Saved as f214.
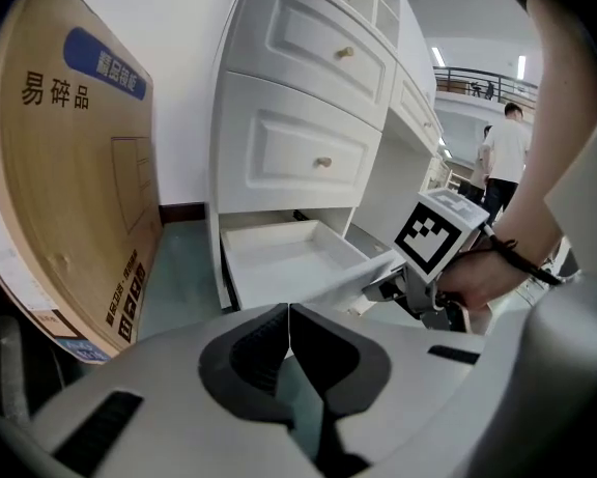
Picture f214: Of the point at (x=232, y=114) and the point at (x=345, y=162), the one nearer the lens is the point at (x=232, y=114).
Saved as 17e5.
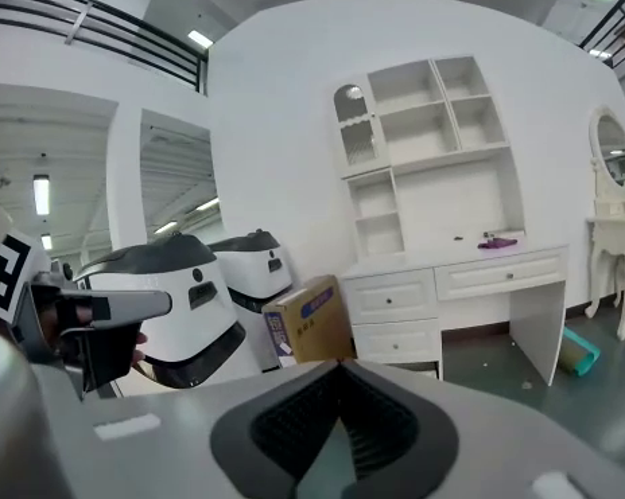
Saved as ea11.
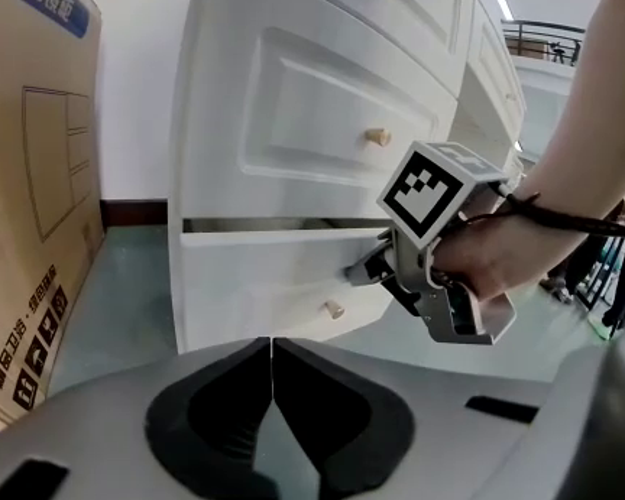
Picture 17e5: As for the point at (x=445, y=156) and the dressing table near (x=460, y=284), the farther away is the point at (x=445, y=156).
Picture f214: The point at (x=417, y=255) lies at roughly 139 millimetres from the camera.
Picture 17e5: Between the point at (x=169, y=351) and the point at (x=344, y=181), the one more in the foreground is the point at (x=169, y=351).
